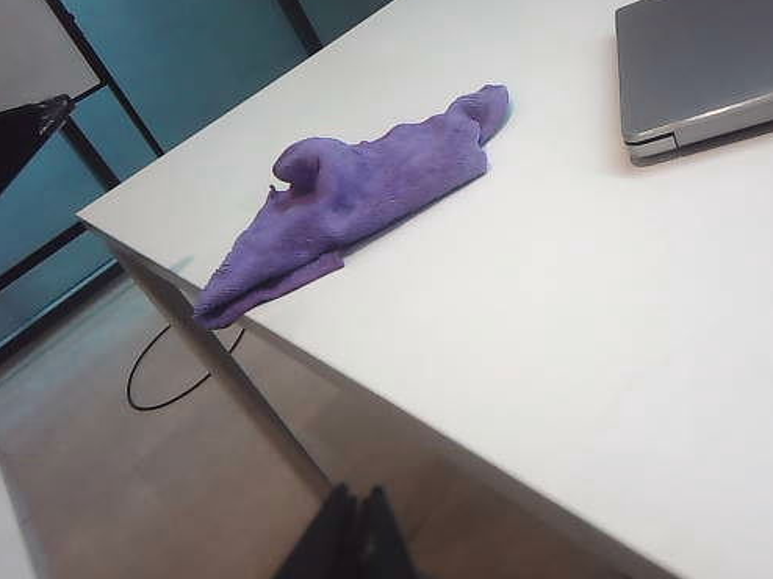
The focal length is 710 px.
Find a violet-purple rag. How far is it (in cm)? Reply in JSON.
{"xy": [351, 190], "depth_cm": 48.7}
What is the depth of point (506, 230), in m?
0.41
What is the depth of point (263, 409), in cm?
113.8
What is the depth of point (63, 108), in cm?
46.4
